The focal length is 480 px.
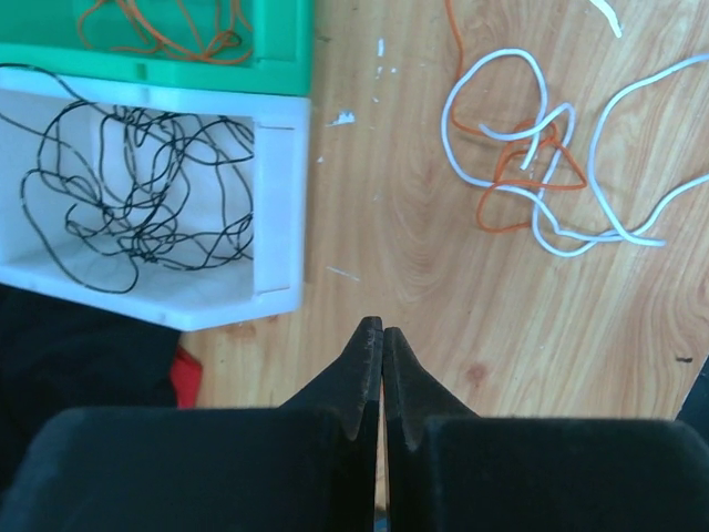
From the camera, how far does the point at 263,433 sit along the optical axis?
3.4 centimetres

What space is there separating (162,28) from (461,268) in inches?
8.78

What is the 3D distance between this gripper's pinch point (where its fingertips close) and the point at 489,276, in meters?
0.142

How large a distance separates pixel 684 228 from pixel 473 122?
12.0cm

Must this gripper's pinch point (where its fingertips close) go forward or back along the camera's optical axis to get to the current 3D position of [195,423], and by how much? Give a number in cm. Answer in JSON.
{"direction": "back", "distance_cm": 11.4}

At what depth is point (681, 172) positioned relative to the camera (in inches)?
8.78

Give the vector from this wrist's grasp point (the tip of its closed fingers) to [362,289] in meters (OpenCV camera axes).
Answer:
(-0.003, -0.005, 0.154)

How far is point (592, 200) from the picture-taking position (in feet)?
0.790

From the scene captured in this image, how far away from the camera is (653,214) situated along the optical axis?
9.02 inches

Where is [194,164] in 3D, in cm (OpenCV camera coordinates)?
(-10.0, -6.4, 30.8)

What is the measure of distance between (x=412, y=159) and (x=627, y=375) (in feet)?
0.572

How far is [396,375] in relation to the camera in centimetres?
9.7

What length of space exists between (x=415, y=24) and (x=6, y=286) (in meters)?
0.360

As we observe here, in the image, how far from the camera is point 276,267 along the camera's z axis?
0.893ft

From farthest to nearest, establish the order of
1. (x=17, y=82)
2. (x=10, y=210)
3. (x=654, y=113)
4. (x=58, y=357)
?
(x=58, y=357), (x=10, y=210), (x=17, y=82), (x=654, y=113)

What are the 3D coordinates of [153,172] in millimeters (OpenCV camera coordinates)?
(-130, -61, 319)

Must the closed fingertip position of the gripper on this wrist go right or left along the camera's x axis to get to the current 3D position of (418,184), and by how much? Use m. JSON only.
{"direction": "right", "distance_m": 0.027}

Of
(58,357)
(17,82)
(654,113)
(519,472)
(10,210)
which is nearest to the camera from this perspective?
(519,472)

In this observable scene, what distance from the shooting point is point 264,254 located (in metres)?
0.267

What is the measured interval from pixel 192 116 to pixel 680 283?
293 millimetres

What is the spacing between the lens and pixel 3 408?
0.418 m

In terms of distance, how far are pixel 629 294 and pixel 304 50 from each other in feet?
0.694

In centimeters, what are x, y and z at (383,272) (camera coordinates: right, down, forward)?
(1.8, 0.4, 29.4)

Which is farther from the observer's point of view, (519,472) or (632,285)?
(632,285)

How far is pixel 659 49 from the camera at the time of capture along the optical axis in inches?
8.31

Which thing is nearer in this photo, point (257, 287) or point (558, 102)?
point (558, 102)
